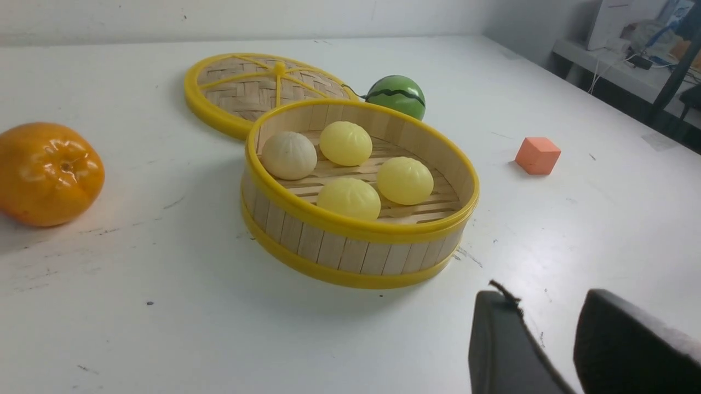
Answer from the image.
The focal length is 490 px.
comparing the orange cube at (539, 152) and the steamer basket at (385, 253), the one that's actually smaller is the orange cube.
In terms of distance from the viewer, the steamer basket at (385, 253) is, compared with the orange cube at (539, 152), closer.
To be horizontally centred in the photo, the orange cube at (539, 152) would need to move left.
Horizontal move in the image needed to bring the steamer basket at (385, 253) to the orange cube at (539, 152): right.
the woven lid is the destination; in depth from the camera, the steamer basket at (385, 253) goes farther
